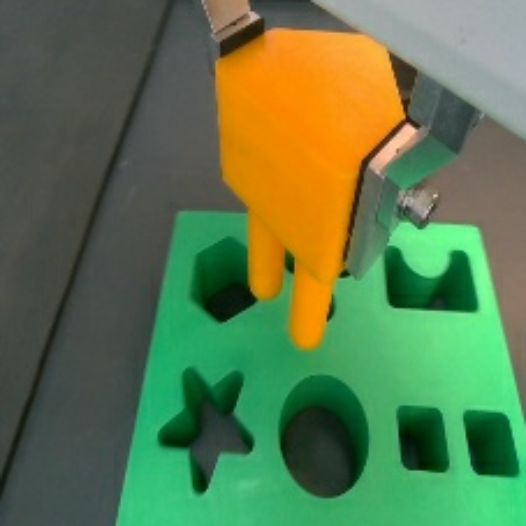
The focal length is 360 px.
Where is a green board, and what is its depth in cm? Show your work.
Position in the image: (413, 362)
Edges: (144, 383), (513, 383)
Span in the image = 513 − 144 = 369 px
Actual span ≈ 22.8 cm
Distance = focal length × actual span / span in the image = 360 × 22.8 / 369 = 22.2 cm
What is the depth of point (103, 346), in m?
0.291
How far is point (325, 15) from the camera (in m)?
0.484
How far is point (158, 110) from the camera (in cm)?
40.9
